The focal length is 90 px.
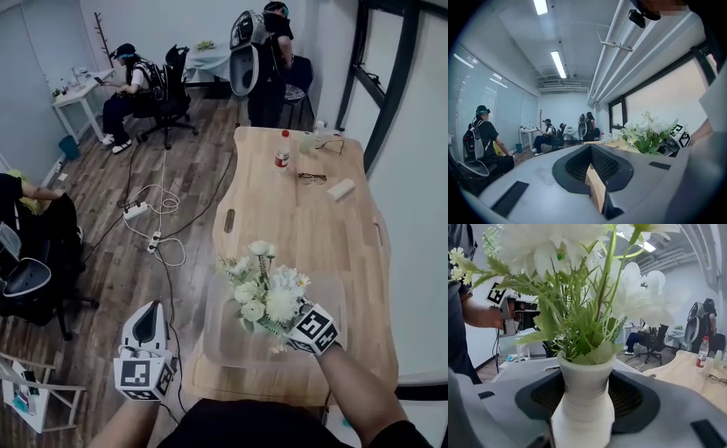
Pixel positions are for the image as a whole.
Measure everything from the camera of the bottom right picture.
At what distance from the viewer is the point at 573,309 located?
69 millimetres

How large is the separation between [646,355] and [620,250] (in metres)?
3.346

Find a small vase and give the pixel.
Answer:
(583, 403)

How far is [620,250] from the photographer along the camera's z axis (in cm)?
193.0

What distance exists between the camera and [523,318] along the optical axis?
229 mm

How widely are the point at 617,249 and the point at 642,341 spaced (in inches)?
115.15

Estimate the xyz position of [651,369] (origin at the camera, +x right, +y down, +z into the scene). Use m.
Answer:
(0.406, 0.225, 0.467)

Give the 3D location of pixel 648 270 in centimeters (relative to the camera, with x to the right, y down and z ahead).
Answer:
(209.0, -219.9, 208.8)

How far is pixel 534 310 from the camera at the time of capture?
0.230m

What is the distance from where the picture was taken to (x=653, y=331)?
1746mm

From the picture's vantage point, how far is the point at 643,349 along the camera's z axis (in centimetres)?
251.5

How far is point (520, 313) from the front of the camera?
21.5 cm

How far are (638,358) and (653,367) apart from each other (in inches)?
18.47

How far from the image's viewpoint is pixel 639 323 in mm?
3307
